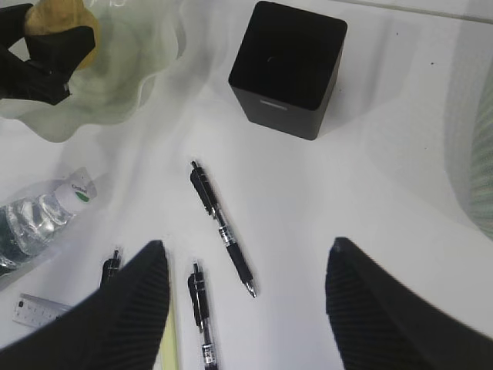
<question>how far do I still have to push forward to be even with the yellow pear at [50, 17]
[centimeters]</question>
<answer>22.7 centimeters.</answer>
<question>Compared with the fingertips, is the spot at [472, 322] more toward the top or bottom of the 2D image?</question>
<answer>Bottom.</answer>
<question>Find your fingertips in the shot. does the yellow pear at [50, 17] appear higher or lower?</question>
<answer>Higher.</answer>
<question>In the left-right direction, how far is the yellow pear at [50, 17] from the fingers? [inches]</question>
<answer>Left: 5.8 inches.</answer>
